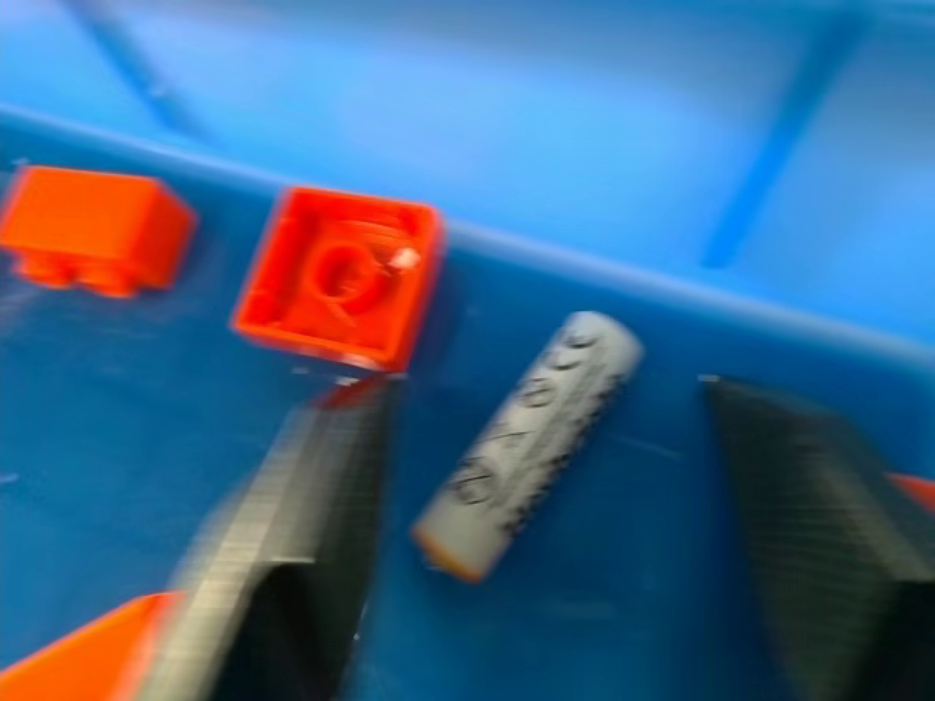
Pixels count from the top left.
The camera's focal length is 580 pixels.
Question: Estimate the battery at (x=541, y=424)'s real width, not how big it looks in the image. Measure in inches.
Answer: 0.6

